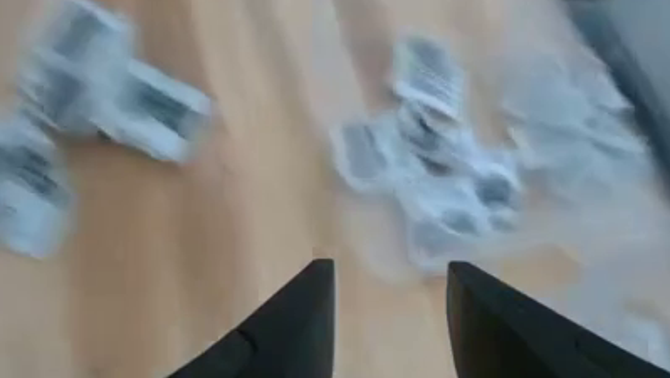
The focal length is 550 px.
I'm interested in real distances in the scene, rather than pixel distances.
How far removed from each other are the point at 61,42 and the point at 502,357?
285 millimetres

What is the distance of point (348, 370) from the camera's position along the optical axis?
0.257m

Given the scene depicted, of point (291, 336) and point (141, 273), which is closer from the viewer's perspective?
point (291, 336)

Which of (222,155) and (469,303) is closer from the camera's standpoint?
(469,303)

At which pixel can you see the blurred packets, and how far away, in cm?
(432, 160), 32.2 cm

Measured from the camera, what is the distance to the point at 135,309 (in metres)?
0.239

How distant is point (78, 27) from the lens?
0.967ft

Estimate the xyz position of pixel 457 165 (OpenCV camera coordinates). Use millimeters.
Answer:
(73, -14, 325)

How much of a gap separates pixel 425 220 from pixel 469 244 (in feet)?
0.104

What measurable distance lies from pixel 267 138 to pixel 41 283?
0.133 meters

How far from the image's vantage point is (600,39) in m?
0.446

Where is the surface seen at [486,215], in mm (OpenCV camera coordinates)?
(88, 16, 319)

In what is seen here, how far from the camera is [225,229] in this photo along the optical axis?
0.271m

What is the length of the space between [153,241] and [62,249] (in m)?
0.038

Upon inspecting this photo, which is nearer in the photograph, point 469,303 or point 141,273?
point 469,303

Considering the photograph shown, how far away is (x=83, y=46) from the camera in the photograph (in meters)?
0.288

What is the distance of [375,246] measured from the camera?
0.966ft

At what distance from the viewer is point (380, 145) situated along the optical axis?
0.318 meters
